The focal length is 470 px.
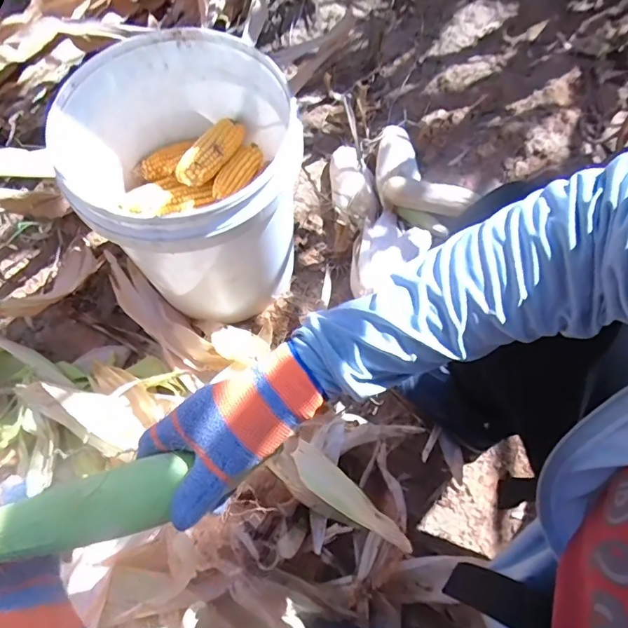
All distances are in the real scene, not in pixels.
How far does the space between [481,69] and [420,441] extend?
84.4 cm

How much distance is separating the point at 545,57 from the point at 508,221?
104.9cm

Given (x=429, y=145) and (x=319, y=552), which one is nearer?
(x=319, y=552)

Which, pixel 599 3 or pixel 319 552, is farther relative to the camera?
pixel 599 3

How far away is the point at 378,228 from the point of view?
82.4 centimetres

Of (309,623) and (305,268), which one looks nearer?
(309,623)

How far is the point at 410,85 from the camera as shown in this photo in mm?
1045

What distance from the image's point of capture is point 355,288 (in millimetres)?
808

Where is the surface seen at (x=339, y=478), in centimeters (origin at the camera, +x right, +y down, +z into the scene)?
(3.1, 19.7, 55.8)

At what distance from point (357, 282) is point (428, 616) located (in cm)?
49.7

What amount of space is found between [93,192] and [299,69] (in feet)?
2.014

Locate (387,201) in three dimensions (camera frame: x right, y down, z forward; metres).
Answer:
(0.136, -0.207, 0.856)

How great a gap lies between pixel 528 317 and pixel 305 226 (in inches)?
25.15

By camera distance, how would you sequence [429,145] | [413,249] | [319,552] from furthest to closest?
[429,145] → [413,249] → [319,552]

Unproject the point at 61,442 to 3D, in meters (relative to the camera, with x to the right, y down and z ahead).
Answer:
(-0.362, 0.184, 0.667)

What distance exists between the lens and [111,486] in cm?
29.3

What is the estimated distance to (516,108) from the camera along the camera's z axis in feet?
3.114

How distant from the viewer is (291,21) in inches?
43.11

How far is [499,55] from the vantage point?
41.46 inches

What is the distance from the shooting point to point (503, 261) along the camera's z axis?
276 mm

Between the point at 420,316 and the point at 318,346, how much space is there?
0.220 ft

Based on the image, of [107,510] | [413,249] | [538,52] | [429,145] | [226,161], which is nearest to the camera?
[107,510]

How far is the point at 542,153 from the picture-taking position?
0.901m
